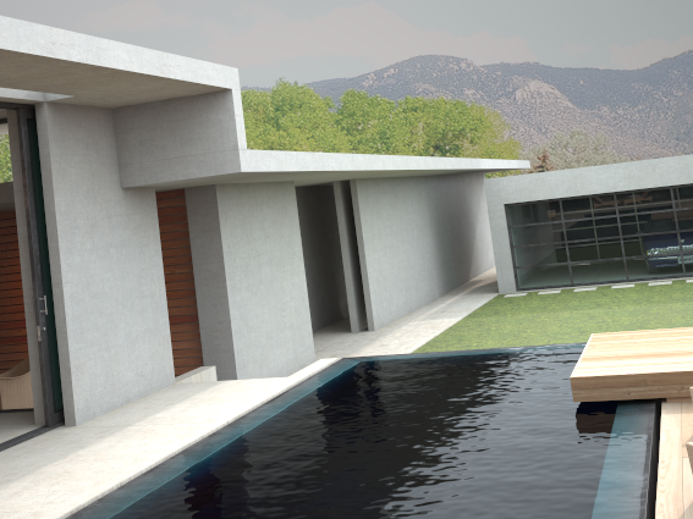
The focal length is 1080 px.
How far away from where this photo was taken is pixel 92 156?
11584 millimetres

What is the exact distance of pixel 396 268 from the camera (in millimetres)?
23820

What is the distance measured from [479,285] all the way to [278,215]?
1366 centimetres

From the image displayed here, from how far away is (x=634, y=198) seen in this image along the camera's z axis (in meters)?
26.0

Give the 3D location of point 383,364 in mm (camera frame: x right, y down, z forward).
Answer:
(408, 1189, 12877)

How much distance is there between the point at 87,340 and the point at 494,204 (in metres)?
16.9

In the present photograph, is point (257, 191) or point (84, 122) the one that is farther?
point (257, 191)

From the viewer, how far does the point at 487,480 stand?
7.40 meters

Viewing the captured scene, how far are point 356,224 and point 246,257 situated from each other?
6.21 m

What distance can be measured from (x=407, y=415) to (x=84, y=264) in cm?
381

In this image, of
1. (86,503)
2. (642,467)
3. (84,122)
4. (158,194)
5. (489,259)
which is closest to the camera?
(642,467)

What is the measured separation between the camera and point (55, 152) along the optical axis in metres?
10.9

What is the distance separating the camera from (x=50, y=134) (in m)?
10.8

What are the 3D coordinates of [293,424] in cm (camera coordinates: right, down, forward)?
(-48, 144, 990)

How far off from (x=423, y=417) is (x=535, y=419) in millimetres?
1017

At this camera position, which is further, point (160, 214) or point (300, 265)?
point (300, 265)

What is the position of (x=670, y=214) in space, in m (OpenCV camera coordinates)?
(7.44, -1.10, 25.82)

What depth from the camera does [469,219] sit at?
3284cm

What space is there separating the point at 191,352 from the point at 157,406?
3763mm

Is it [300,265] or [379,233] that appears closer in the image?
[300,265]

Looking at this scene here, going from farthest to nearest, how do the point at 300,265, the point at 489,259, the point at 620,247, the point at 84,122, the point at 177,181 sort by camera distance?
1. the point at 489,259
2. the point at 620,247
3. the point at 300,265
4. the point at 177,181
5. the point at 84,122

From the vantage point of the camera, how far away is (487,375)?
37.4 ft

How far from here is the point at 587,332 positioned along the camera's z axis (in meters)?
18.3
